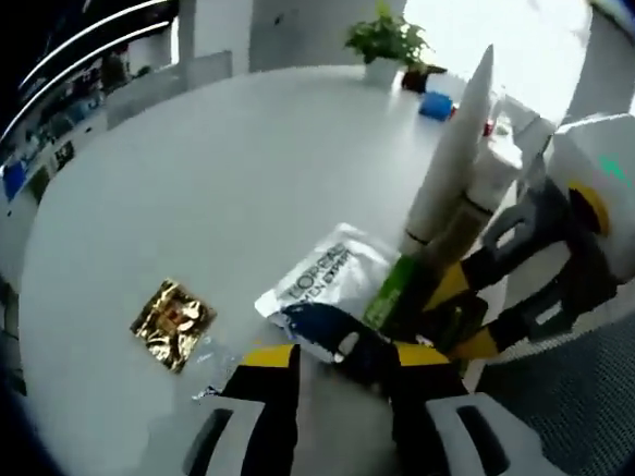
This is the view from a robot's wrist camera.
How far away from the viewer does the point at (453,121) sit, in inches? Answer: 4.1 in
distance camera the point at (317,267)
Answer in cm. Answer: 19.0 cm
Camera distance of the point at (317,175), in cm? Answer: 27.9 cm
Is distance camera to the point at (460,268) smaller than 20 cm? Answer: yep
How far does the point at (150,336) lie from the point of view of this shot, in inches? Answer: 5.5 in
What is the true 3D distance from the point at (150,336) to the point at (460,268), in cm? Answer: 24.0 cm
